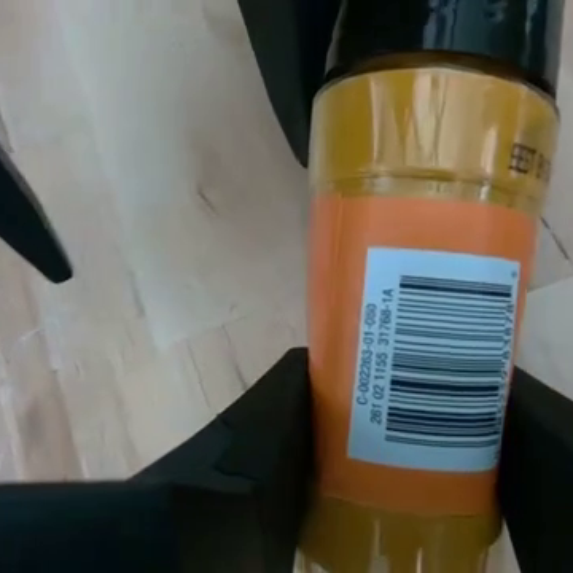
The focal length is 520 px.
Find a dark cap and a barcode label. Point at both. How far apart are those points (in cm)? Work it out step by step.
Dark cap: pixel (502, 31), depth ≈ 7.6 cm
Barcode label: pixel (438, 295), depth ≈ 7.6 cm
Offset across the image ≈ 4.0 cm
Depth offset = 7.6 − 7.6 = 0.0 cm
Distance = √(offset across the image² + depth offset²) = √(4.0² + 0.0²) = 4.0 cm
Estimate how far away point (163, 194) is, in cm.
15.5
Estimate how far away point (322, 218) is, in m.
0.086
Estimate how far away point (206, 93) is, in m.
0.160
